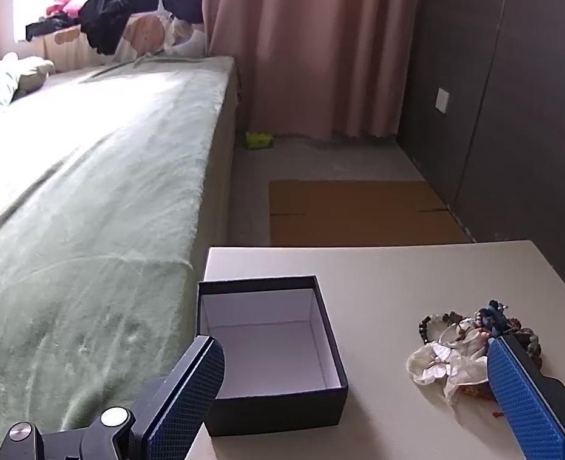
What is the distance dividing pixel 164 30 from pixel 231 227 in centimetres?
97.9

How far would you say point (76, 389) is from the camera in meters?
0.270

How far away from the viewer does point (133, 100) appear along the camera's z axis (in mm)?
942

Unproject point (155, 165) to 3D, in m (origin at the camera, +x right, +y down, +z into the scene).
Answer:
(-0.226, -0.110, 0.623)

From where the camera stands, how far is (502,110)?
3.033 feet

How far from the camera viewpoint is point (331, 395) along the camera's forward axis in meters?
0.228

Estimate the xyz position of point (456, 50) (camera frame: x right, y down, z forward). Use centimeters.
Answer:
(60.4, -66.5, 114.5)

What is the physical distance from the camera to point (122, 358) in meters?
0.302

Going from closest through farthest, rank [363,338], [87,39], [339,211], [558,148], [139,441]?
[139,441], [363,338], [558,148], [339,211], [87,39]

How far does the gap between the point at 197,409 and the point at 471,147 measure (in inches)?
49.30

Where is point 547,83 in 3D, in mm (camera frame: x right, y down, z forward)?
(646, -382, 715)

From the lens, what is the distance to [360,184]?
1437 mm

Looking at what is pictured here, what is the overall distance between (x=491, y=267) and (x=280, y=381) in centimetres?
28.9

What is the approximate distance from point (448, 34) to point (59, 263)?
56.01 inches

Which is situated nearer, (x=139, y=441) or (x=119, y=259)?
(x=139, y=441)

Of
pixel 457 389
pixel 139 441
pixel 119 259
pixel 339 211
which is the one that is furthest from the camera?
pixel 339 211

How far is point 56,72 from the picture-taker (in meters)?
1.452

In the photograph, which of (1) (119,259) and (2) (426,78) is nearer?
(1) (119,259)

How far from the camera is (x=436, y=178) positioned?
54.53 inches

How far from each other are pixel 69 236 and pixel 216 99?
2.059 feet

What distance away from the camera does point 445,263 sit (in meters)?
0.409

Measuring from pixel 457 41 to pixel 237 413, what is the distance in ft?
4.535

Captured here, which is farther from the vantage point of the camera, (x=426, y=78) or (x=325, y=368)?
(x=426, y=78)
